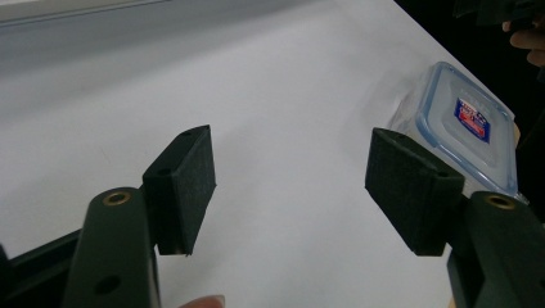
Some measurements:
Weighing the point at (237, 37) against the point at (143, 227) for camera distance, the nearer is the point at (143, 227).
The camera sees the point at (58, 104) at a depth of 15.7 centimetres.
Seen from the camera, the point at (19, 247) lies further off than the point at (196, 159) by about 3.0 centimetres.
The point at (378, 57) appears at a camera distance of 32.7 centimetres.
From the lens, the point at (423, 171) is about 7.9 centimetres away.
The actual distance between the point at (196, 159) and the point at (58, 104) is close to 12.1 centimetres.
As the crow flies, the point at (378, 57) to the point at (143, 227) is 33.3 centimetres.
